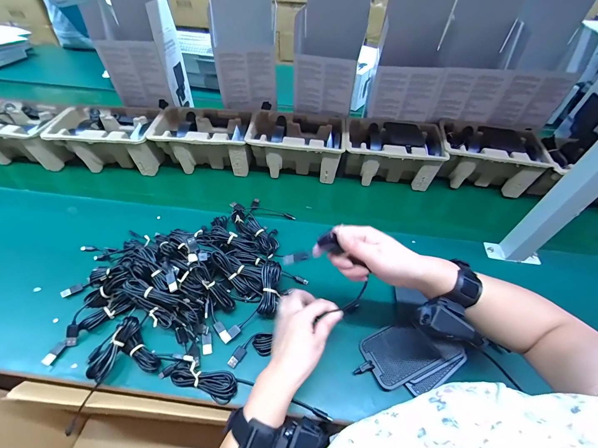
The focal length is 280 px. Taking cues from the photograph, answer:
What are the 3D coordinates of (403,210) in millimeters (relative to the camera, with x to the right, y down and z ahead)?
(277, -36, 748)

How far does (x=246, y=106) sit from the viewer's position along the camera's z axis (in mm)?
772

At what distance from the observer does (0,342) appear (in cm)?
43.1

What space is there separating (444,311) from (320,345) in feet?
0.514

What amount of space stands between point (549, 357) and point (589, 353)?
0.114 ft

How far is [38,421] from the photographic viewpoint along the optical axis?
1.646ft

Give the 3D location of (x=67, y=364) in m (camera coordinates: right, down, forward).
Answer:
(-0.343, 0.207, 0.419)

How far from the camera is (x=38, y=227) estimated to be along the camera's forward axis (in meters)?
0.581

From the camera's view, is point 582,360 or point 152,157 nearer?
point 582,360

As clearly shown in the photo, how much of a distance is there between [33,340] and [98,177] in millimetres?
414

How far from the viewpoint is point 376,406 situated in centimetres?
39.5

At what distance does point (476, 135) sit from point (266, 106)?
1.787 feet

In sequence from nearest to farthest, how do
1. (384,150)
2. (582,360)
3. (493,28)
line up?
(582,360)
(384,150)
(493,28)

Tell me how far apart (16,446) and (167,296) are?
0.394 m

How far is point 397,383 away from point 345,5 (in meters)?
0.738

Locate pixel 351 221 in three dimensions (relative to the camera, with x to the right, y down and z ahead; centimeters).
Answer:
(14.0, -0.7, 76.0)

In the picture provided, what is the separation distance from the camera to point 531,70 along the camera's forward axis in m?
0.625

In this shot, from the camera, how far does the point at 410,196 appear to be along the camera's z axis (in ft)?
2.385

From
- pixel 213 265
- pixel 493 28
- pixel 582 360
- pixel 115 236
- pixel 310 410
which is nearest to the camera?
pixel 582 360

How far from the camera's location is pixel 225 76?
0.716m

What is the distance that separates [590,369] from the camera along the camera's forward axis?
0.301 metres

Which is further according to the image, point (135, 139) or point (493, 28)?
point (493, 28)
